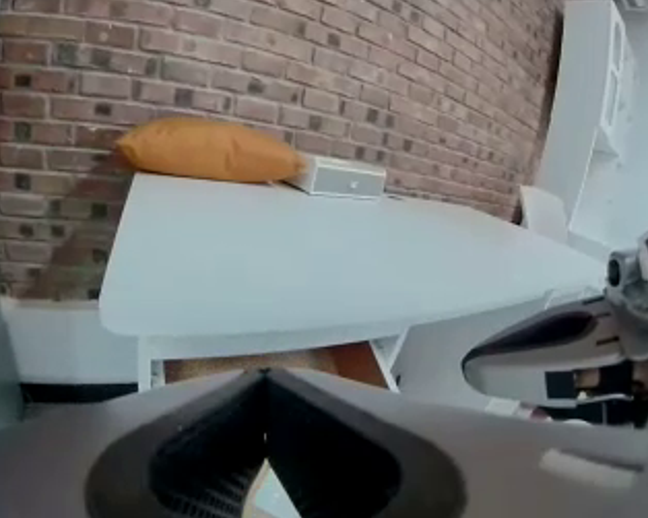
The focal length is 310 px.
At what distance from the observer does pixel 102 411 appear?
6.9 centimetres

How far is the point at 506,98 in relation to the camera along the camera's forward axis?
1.26 m

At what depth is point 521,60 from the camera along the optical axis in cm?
123.1

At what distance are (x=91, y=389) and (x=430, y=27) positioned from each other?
1600 millimetres

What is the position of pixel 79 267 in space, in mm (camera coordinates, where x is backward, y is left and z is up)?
(-650, 614, -36)

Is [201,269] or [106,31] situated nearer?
[201,269]

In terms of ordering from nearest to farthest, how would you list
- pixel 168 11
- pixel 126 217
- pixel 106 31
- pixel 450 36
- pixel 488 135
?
1. pixel 126 217
2. pixel 106 31
3. pixel 168 11
4. pixel 450 36
5. pixel 488 135

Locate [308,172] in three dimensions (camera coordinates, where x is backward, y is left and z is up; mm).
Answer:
(-695, 33, 198)

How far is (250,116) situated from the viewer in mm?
722

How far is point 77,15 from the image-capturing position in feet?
1.35

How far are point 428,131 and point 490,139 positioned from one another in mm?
444

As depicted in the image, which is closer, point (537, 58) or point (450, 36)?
point (450, 36)

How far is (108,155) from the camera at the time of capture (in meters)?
0.58

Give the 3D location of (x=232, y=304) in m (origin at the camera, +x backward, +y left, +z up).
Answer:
(-0.224, 0.067, -0.035)

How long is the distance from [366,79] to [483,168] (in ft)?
2.60

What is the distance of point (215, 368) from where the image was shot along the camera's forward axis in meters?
0.41

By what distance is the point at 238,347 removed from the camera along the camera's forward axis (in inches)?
11.68

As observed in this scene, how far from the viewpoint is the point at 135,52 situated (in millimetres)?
514

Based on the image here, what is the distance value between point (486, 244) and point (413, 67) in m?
0.64

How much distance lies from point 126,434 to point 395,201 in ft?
3.06

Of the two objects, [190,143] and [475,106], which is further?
[475,106]

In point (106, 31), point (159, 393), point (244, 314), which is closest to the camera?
point (159, 393)

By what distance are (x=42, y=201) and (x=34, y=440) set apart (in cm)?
77.6
